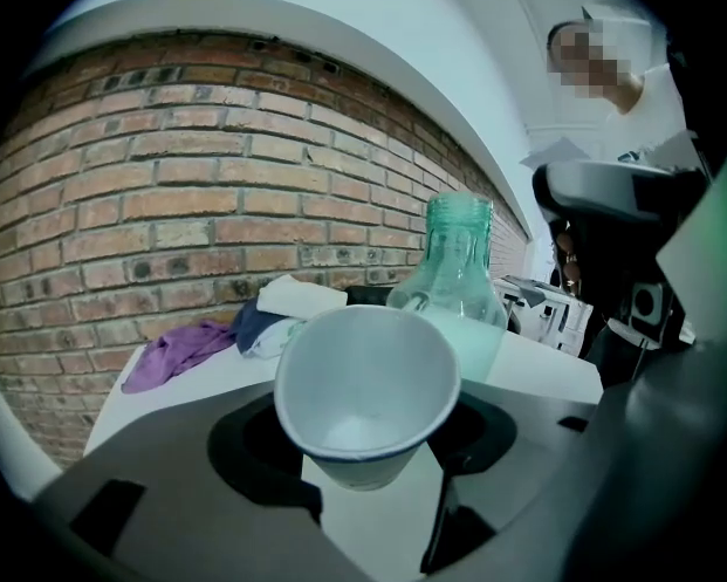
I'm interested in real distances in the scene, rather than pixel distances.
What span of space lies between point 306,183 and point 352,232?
0.16m

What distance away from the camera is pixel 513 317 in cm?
174.0

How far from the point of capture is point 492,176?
79.6 centimetres

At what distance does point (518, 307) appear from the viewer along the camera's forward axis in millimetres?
2704

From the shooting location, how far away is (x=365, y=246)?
47.3cm

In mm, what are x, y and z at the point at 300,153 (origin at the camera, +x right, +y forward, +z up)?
(-134, 308, 293)

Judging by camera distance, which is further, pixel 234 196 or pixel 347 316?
pixel 234 196

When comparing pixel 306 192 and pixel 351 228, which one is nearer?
pixel 306 192

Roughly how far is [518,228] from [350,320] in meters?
2.72

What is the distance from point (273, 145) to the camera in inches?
10.68

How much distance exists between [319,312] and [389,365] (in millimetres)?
212

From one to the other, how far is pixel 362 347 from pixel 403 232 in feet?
1.68

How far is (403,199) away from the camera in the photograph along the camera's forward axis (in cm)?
51.4

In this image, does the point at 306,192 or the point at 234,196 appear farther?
the point at 306,192

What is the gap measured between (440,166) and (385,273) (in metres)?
0.50

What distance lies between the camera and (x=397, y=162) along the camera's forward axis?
18.24 inches

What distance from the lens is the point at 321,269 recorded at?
41.3 cm

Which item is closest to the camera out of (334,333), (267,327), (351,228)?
(334,333)

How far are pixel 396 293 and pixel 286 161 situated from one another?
0.35 metres

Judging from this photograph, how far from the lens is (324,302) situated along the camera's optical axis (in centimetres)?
31.0

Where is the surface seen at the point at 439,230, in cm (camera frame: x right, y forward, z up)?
(6.6, 14.1, 5.2)

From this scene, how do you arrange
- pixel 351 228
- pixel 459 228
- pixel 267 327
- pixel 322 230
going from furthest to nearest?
pixel 351 228
pixel 322 230
pixel 267 327
pixel 459 228

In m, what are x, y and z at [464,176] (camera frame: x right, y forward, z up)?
(0.495, 0.709, 0.561)
